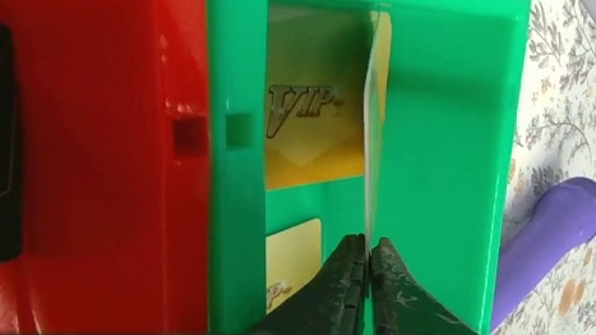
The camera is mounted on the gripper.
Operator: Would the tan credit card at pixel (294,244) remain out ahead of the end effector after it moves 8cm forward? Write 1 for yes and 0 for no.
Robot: 0
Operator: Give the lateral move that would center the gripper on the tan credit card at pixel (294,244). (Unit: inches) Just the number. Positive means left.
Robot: 1.2
